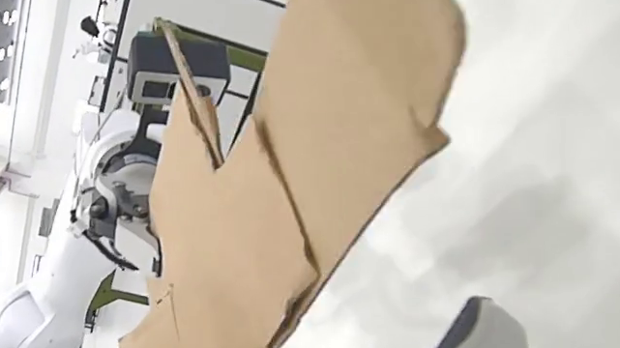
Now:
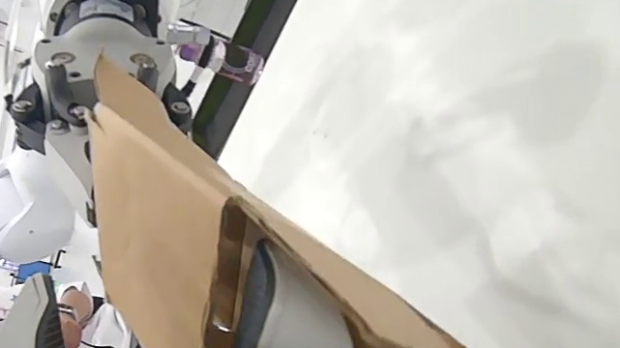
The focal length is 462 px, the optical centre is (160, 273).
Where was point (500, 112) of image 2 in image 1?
[394, 228]
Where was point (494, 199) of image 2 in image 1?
[399, 292]
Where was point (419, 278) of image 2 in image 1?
out of view
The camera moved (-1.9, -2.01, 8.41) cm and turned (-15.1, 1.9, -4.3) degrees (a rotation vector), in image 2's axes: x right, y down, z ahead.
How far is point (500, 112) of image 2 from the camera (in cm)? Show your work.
In image 1: (394, 228)
Lens distortion: too large to triangulate
Depth by eye: about 24.8 cm
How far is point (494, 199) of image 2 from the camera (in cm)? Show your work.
In image 1: (399, 292)
Lens distortion: too large to triangulate
Depth by eye: about 24.4 cm
